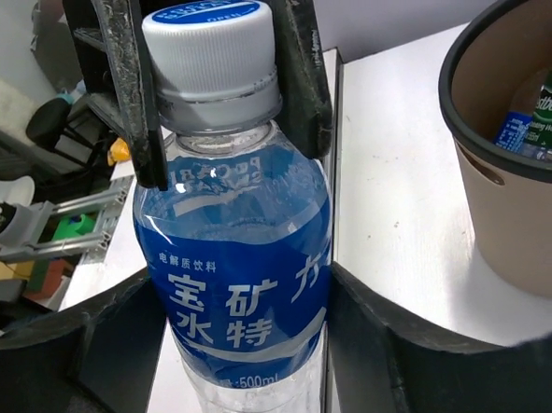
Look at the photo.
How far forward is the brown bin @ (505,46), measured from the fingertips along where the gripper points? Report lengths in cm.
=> about 22.8 cm
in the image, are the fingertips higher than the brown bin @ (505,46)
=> no
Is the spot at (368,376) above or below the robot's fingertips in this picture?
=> below
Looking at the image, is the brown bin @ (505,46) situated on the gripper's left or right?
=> right
